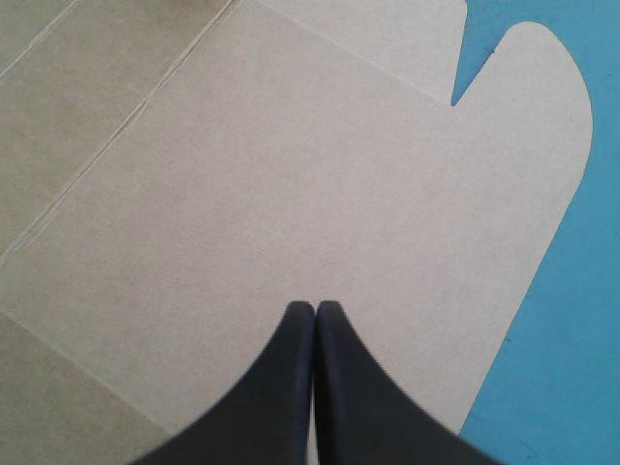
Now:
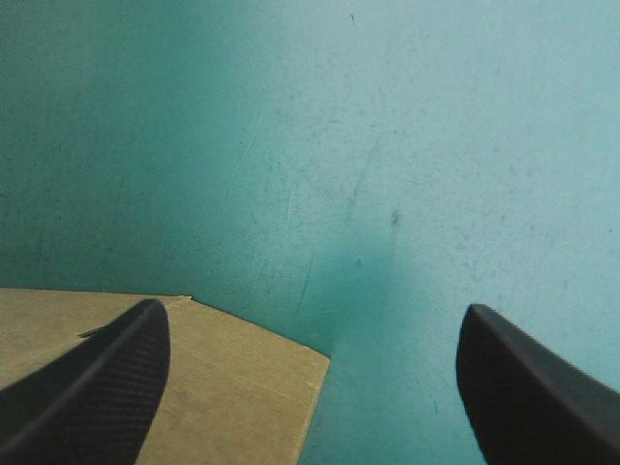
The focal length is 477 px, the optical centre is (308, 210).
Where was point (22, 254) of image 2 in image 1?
out of view
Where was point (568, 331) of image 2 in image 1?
[570, 141]
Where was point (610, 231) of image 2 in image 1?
[609, 75]
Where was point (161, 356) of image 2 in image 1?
on the gripper
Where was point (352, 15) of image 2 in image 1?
out of view
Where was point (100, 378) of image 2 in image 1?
on the gripper
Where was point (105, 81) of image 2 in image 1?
out of view
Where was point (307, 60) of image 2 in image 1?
out of view
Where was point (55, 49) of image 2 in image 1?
out of view
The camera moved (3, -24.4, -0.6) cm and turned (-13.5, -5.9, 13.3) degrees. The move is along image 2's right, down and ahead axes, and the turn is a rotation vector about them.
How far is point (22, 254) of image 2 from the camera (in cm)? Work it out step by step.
In image 1: out of view, so can't triangulate
Depth by eye: about 34.5 cm
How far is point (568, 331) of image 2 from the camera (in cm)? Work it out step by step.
In image 1: (570, 141)
Lens distortion: small
Corrected for the turn = (570, 141) rotated by (13.5, 5.9, -13.3) degrees = (623, -65)
Parallax in y = -65 - 331 = -396 px
Pixels from centre = -65 - 210 = -275 px
Depth = (focal length * move down - pixels from centre * move ahead) / parallax = (477 * (-24.4) - (-275) * (-0.6)) / (-396) = (-11638.8 - 165) / (-396) = -11803.8 / (-396) = 29.8 cm
